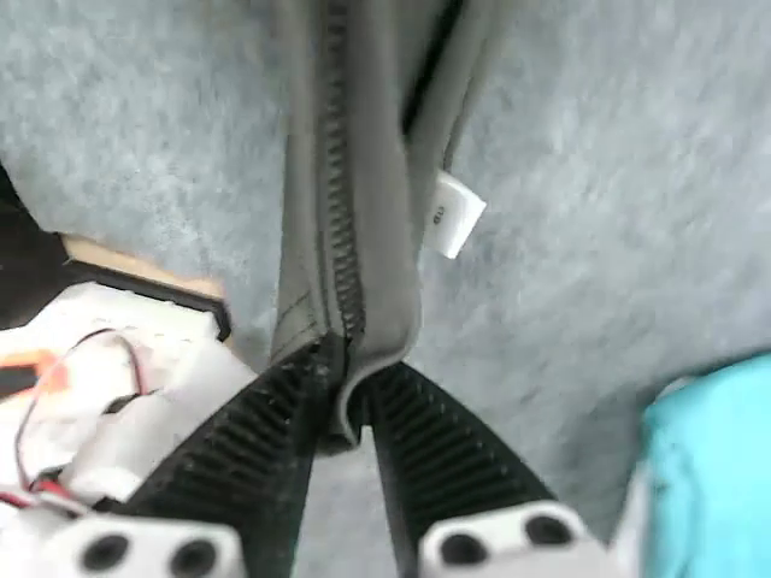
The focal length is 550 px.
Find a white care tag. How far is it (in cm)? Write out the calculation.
Position in the image: (452, 217)
Endpoints: (432, 239), (465, 186)
Apparent span = √((465 − 432)² + (239 − 186)²) = 62 px
Physical span ≈ 2.1 cm
Distance = focal length × physical span / apparent span = 550 × 2.1 / 62 = 18.6 cm
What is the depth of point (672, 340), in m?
0.236
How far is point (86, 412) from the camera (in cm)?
21.3
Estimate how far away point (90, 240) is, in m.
0.203
